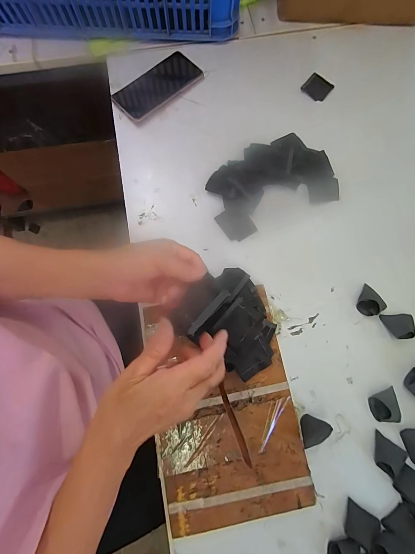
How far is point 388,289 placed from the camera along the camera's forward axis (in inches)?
15.80

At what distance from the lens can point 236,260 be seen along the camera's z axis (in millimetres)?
410

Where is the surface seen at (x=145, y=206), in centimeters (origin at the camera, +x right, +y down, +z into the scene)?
(-10.0, -11.8, 42.9)

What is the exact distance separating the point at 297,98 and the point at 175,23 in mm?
274

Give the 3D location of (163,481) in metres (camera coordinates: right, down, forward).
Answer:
(-0.053, 0.247, 0.356)

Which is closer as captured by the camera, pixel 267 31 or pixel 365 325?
pixel 365 325

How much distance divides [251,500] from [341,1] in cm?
83.2

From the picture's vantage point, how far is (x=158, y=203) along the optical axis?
1.407 ft

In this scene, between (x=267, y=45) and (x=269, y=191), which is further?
(x=267, y=45)

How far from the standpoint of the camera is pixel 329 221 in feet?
1.40

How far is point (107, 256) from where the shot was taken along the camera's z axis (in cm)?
26.8

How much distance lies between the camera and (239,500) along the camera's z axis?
1.151 feet

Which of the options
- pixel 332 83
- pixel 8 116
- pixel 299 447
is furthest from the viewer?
pixel 8 116

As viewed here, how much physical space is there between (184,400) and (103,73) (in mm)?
656

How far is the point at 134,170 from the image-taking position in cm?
44.0

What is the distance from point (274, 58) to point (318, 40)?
10.7 cm

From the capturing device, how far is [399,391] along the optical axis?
1.233 ft

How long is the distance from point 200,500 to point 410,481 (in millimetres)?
254

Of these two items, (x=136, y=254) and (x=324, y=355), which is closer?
(x=136, y=254)

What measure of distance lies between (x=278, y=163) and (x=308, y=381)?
1.080ft

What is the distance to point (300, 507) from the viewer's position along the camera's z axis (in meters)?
0.35

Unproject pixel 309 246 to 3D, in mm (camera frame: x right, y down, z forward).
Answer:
(164, -53, 422)

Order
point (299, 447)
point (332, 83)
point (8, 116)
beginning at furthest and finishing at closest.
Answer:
point (8, 116) → point (332, 83) → point (299, 447)
